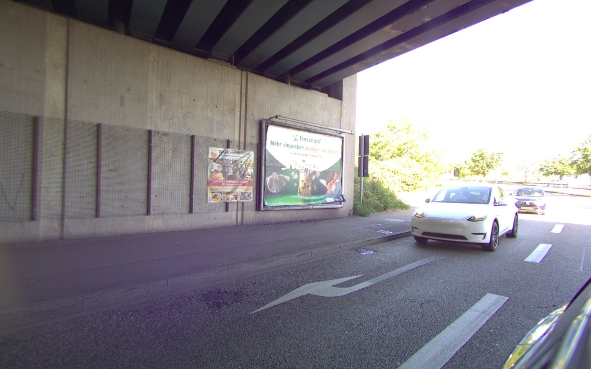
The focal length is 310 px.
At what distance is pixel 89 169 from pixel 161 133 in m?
1.76

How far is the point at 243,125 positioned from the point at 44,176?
4.85m

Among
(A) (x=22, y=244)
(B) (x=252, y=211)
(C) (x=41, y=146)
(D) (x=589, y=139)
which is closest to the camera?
(A) (x=22, y=244)

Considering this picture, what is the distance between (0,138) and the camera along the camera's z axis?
5.71 meters

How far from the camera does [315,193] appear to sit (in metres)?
10.9

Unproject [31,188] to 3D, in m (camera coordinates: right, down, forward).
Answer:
(-5.10, 0.15, 6.00)

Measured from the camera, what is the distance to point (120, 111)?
700cm

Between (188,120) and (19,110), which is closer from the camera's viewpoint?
(19,110)

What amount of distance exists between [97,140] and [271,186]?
15.6 feet

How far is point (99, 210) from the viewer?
6721mm

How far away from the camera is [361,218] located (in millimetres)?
11356

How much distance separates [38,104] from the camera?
607cm

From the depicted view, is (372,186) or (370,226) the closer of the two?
(370,226)

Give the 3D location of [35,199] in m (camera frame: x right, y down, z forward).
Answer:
(-5.04, 0.35, 6.02)

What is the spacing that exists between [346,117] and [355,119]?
51 cm

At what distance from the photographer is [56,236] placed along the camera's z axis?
6.30m

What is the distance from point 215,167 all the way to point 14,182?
4.17m

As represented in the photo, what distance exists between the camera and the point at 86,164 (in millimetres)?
6583

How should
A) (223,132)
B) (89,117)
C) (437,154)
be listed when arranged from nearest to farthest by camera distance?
(89,117), (223,132), (437,154)

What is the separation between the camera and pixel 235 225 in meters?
8.84

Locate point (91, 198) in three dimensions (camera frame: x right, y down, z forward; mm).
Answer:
(-4339, 359, 6639)

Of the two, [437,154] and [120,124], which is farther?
[437,154]

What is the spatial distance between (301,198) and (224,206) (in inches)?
113
